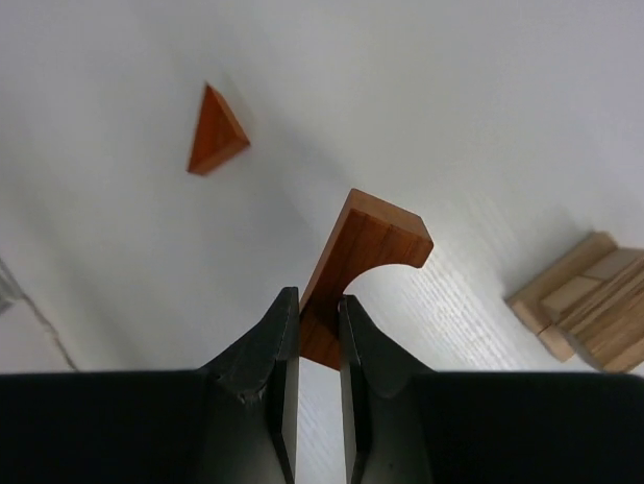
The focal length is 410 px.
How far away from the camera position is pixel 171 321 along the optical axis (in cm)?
29.8

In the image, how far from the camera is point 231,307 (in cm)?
29.3

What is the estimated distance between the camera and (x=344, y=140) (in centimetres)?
27.9

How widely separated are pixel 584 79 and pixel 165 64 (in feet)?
0.93

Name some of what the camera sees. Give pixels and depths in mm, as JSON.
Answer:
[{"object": "reddish-brown wedge", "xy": [216, 131], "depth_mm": 261}, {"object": "reddish-brown arch block", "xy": [362, 251], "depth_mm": 137}]

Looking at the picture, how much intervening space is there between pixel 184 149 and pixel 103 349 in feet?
0.53

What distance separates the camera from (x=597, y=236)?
0.843 feet

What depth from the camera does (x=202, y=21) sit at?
0.938 feet

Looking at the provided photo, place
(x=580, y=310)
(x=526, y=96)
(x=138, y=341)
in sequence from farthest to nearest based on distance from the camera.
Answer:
(x=138, y=341)
(x=526, y=96)
(x=580, y=310)

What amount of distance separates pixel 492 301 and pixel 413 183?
96 mm

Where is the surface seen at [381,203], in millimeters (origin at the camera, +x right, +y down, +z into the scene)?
(22, -14, 152)

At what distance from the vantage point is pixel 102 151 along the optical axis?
0.30 metres

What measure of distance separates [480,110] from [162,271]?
0.25 m

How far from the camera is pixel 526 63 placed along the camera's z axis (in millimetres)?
264

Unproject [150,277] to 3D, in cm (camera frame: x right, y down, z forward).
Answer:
(-12.5, 2.6, 29.8)

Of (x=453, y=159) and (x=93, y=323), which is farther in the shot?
(x=93, y=323)

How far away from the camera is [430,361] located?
0.28m

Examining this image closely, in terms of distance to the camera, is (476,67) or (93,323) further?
(93,323)
